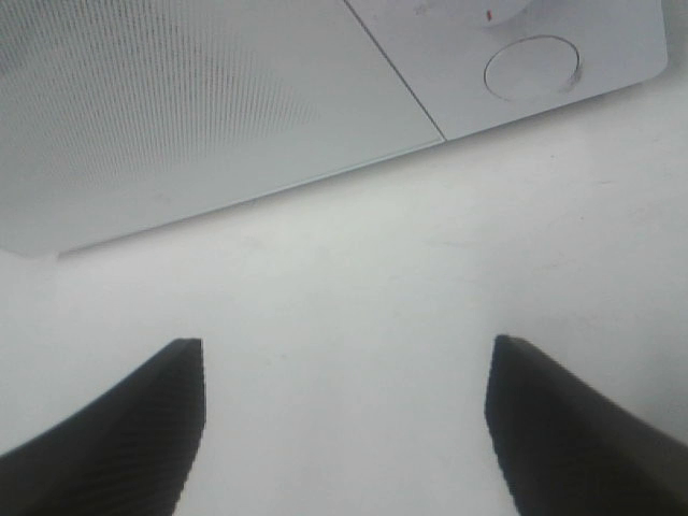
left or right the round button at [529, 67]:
right
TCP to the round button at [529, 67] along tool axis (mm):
103
